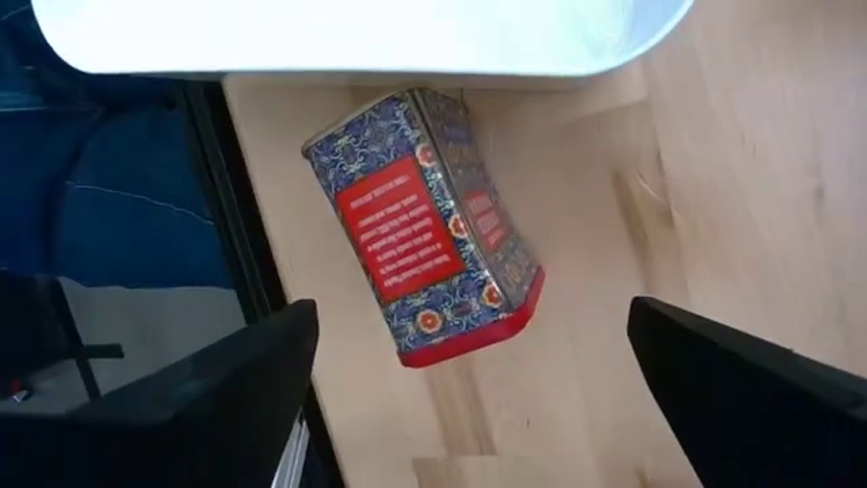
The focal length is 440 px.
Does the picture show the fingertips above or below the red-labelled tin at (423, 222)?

The fingertips appear below the red-labelled tin at (423, 222) in the picture.

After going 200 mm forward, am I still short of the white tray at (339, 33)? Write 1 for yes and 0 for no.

0

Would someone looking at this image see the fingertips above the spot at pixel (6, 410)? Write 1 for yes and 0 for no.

1.

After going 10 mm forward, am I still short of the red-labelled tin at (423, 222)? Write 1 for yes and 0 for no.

1

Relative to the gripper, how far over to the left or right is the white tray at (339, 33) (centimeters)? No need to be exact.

It's 5 cm to the left.

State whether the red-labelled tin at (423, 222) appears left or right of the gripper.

Left!

